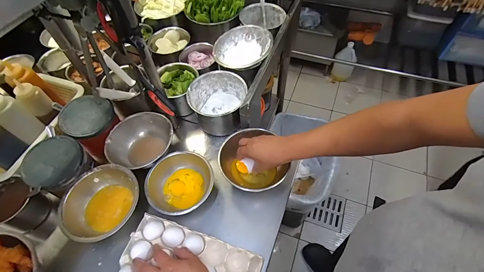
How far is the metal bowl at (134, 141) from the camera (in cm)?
68.9
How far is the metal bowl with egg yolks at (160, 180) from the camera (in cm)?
60.9
